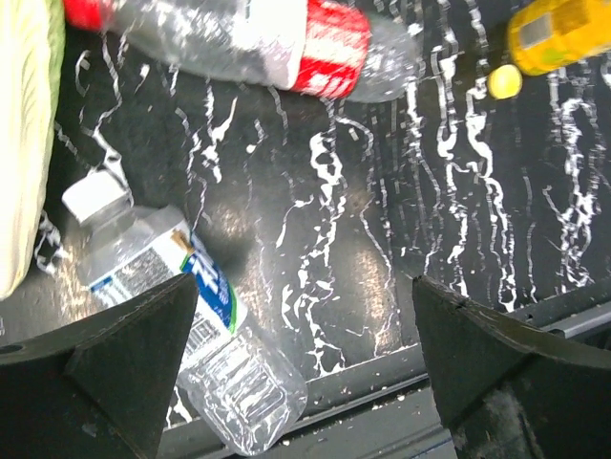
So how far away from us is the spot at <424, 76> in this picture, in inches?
14

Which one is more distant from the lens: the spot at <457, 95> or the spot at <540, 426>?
spot at <457, 95>

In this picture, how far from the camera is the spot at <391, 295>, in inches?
13

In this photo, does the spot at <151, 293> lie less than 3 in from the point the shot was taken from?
No.

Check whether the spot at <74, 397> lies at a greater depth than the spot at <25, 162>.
No.

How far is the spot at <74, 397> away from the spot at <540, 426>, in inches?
4

